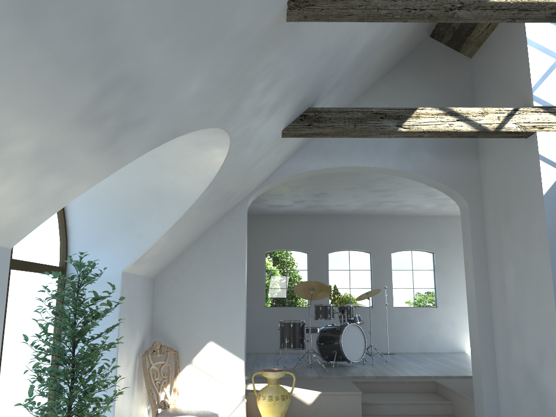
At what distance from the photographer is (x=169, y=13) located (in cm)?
193

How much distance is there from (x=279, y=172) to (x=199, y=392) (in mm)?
2592

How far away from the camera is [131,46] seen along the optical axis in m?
1.93

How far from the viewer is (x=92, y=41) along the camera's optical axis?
1741 millimetres

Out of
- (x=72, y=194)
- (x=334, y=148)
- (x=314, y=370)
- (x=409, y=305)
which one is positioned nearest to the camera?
(x=72, y=194)

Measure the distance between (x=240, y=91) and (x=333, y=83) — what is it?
1.70 m

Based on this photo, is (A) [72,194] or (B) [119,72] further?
(A) [72,194]

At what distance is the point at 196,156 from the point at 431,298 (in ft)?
26.9

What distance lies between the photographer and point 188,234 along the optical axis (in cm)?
505

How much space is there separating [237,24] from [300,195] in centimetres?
655

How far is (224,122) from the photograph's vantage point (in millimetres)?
3302

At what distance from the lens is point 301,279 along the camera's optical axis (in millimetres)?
10728

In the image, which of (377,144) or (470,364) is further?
(470,364)

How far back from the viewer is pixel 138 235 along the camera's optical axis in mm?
4363

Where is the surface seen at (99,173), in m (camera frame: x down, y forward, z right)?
(-0.18, 2.57, -0.93)

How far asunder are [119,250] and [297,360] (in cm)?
547

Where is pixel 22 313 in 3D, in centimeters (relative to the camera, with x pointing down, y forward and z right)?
(78, 365, -190)

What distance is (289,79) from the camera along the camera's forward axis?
358cm

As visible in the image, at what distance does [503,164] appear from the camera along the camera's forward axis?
204 inches

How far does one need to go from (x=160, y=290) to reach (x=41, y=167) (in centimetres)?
353

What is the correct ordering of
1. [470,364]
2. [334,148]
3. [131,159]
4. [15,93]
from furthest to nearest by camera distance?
[470,364] → [334,148] → [131,159] → [15,93]

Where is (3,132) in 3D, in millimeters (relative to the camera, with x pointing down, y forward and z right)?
(-275, 1776, -993)

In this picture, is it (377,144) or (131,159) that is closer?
(131,159)
